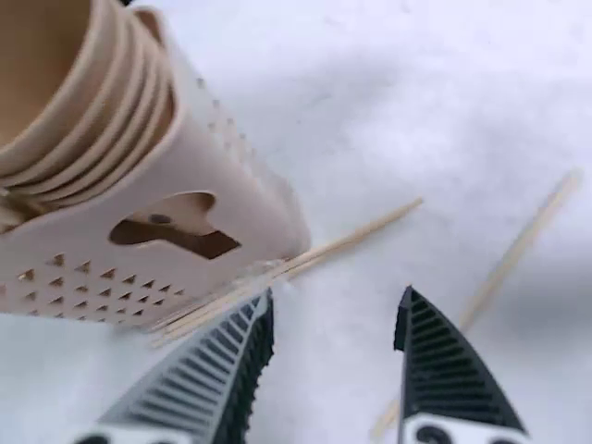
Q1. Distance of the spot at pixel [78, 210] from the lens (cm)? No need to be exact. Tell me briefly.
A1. Estimated at 15 cm.

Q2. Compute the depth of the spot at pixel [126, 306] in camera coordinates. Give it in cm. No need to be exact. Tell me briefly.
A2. 26 cm or so.

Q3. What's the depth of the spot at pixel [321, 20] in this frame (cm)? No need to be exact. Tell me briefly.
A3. 33 cm from the camera.

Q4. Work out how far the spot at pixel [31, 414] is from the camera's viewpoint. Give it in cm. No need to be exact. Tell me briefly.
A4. Its depth is about 34 cm.

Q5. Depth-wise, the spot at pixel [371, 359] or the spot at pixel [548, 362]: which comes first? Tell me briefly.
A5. The closer one is the spot at pixel [548, 362].

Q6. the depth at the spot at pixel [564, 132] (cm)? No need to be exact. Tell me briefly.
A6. 25 cm or so.

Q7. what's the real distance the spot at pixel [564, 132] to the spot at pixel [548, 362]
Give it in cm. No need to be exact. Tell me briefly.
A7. Just about 13 cm.

